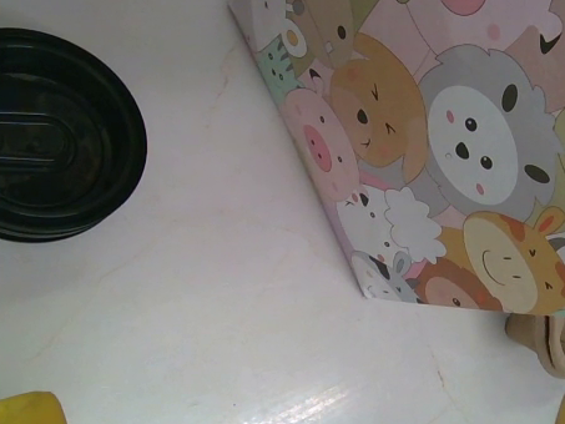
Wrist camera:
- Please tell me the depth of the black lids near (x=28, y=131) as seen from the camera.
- about 8.8 in
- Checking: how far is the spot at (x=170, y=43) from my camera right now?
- about 11.3 in
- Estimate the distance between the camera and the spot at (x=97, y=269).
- about 10.2 in
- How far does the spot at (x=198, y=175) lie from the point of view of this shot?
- about 11.3 in
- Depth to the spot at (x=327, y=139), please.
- about 10.9 in
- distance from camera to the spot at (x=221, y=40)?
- about 11.9 in
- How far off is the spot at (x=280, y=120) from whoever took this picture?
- about 12.4 in
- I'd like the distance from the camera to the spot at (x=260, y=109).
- about 12.2 in
